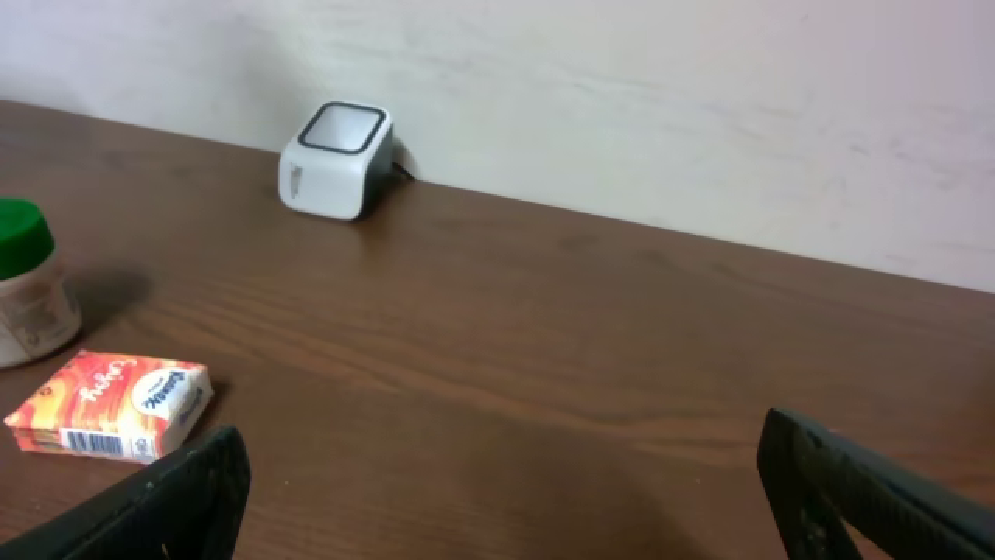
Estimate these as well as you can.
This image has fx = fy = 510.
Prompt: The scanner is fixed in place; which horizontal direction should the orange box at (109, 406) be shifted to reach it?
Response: Right.

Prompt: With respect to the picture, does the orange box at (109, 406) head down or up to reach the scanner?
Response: Up.

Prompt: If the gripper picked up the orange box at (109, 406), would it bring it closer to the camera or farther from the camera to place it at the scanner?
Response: Farther.

